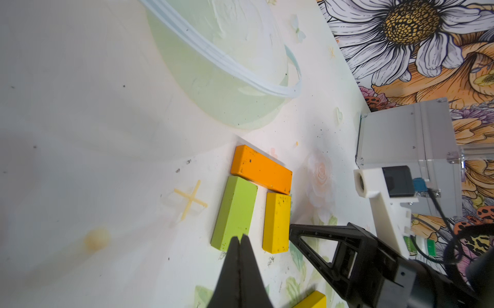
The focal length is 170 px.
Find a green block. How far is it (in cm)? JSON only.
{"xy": [232, 226], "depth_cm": 15.4}
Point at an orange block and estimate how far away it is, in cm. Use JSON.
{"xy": [253, 166], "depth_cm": 17.8}
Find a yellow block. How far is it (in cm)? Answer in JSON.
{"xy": [276, 217], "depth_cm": 19.3}
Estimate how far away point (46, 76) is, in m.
0.097
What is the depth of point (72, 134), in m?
0.102
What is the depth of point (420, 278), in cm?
17.1
